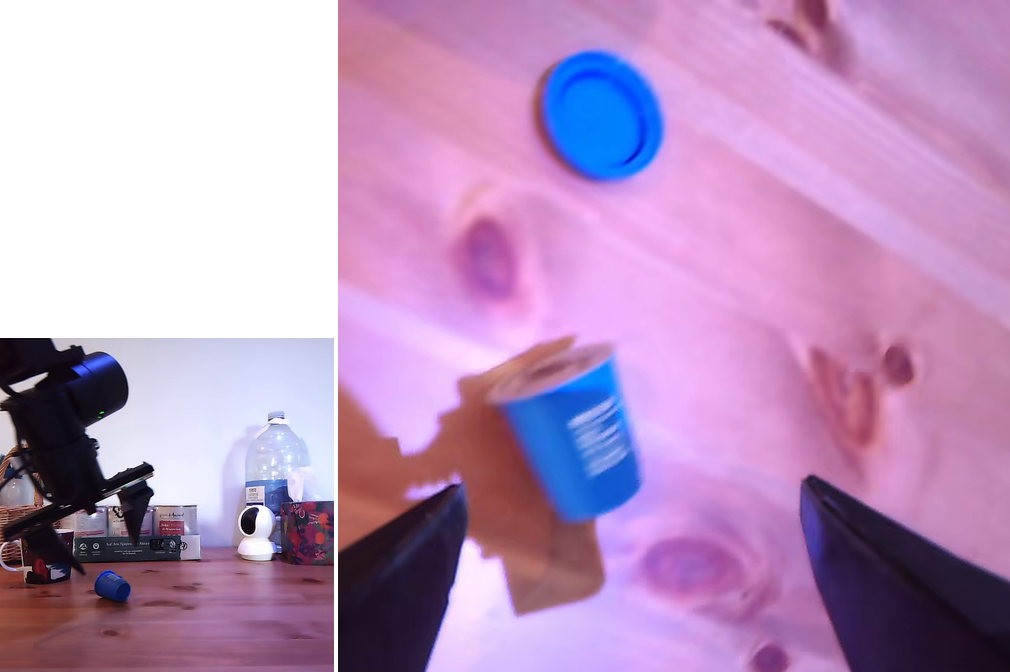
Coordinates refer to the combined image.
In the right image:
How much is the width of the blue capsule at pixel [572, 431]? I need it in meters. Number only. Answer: 0.026
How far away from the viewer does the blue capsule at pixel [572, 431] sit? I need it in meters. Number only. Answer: 0.155
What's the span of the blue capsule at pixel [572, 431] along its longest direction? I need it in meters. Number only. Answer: 0.043
